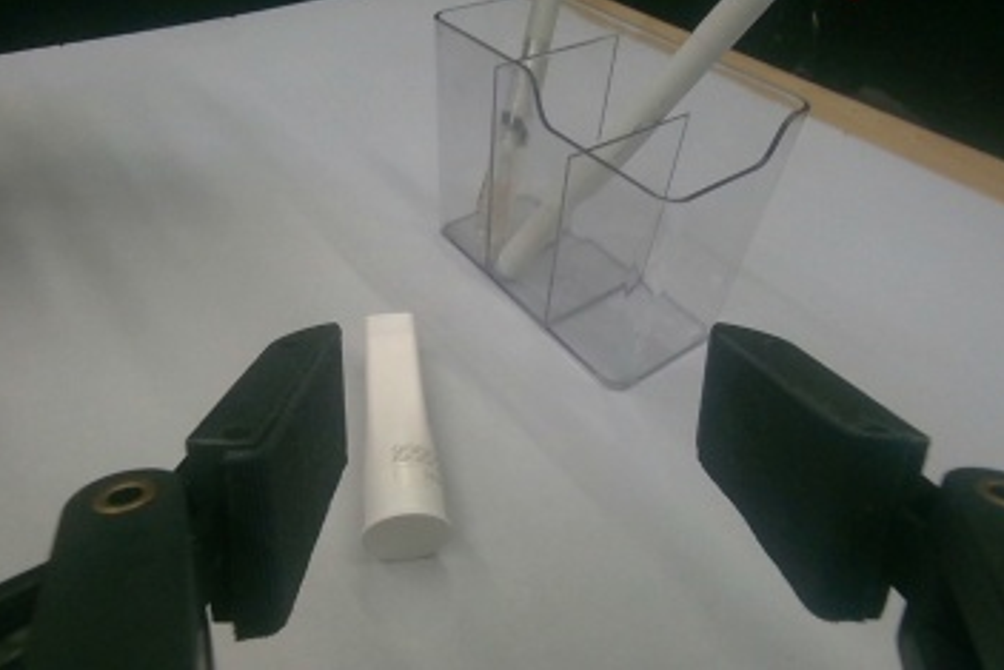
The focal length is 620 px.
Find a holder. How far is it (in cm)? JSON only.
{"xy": [608, 240], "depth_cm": 20.2}
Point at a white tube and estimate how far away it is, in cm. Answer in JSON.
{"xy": [406, 526], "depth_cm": 17.5}
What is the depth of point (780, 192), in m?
0.34
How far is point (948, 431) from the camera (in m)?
0.23
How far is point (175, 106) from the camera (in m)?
0.40
